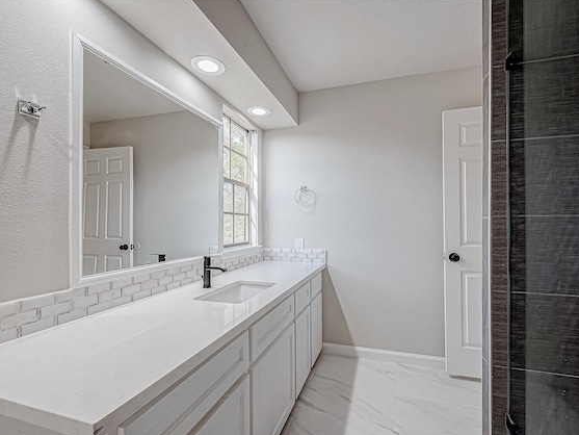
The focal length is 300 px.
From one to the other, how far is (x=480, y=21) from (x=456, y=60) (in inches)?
18.0

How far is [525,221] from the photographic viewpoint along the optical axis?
3.61 ft

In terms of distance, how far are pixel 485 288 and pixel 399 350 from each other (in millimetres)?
1763

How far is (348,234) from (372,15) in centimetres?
172

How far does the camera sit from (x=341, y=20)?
199 centimetres

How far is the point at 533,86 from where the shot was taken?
1098 mm

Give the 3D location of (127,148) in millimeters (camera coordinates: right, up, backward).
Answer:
(-825, 351, -1542)

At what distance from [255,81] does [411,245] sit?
1860 millimetres

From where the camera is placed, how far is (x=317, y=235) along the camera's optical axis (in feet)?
9.67

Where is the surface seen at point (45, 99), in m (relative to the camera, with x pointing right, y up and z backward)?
(-0.92, 0.44, -1.14)

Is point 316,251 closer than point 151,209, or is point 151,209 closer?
point 151,209

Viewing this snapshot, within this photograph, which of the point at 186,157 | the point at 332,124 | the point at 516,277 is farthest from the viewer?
the point at 332,124

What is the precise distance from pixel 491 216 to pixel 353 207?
1.70 metres

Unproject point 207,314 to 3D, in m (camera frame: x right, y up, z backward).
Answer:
(-0.35, -0.42, -1.30)

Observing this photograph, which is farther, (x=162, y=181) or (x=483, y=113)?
(x=162, y=181)

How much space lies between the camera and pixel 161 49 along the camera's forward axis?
5.59ft

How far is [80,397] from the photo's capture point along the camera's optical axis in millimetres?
689

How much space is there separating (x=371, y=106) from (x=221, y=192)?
1605mm

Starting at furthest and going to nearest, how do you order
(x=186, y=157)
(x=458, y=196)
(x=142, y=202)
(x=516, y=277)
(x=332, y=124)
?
(x=332, y=124), (x=458, y=196), (x=186, y=157), (x=142, y=202), (x=516, y=277)

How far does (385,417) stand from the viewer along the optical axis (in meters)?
1.95

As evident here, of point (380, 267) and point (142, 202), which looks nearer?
point (142, 202)

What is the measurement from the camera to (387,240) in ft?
8.97

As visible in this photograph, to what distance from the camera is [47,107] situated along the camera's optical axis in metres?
1.15
